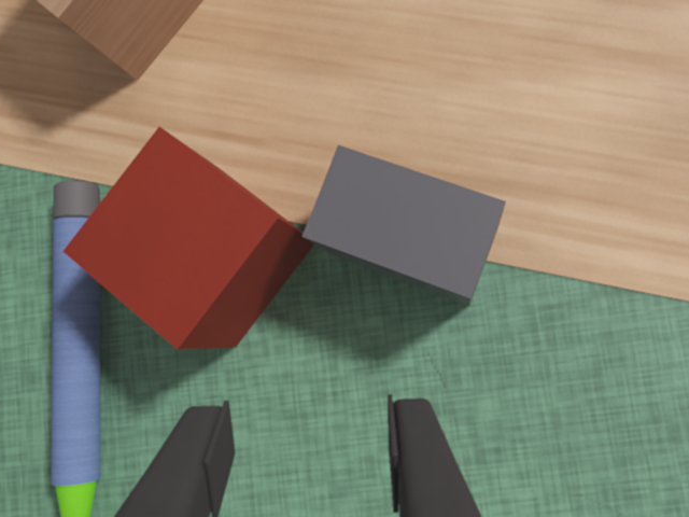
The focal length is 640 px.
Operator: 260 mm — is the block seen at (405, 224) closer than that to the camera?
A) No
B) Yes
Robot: B
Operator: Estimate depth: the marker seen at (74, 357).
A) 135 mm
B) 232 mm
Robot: B
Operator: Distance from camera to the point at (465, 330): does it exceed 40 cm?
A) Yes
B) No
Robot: B
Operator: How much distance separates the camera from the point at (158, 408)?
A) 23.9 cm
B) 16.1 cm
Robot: A
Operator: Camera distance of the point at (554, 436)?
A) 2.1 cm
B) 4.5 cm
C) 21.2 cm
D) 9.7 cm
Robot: C
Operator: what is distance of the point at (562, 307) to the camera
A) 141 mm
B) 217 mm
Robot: B
